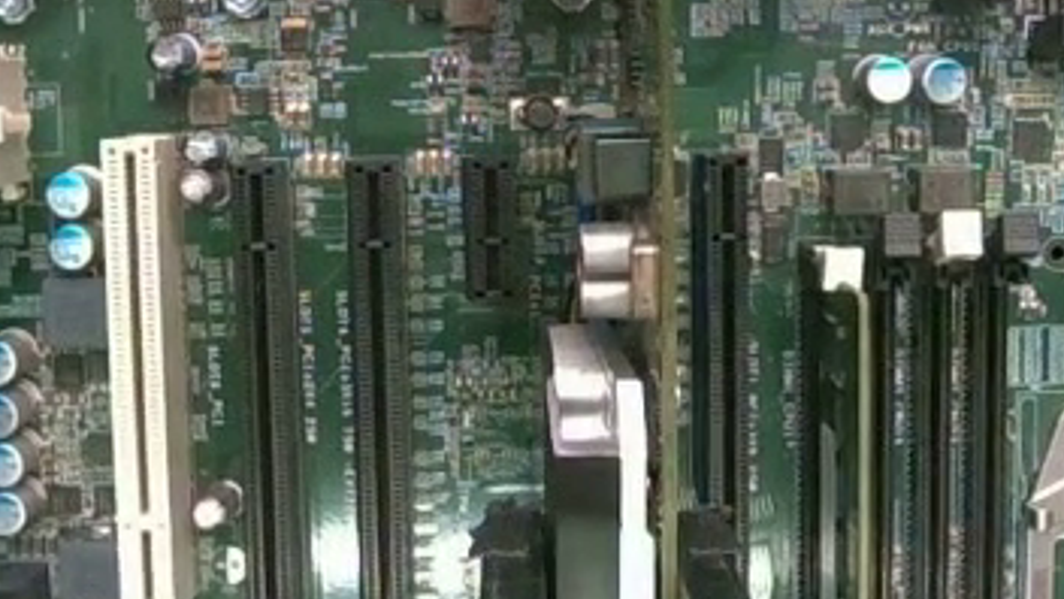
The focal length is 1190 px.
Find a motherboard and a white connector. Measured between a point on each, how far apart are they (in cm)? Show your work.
Motherboard: at (421, 46), depth: about 21.5 cm
White connector: at (131, 349), depth: about 20.4 cm
Offset in the image plane: about 7.2 cm
Depth offset = 21.5 - 20.4 = 1.1 cm
Straight-line distance = sqrt(offset in the image plane^2 + depth offset^2) = sqrt(7.2^2 + 1.1^2) = 7.3 cm
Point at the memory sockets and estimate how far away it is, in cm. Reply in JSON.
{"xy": [905, 409], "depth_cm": 21.8}
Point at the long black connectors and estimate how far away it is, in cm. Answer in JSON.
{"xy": [376, 349], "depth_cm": 21.6}
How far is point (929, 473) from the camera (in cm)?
21.8
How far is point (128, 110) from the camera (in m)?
0.21
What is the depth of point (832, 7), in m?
0.21
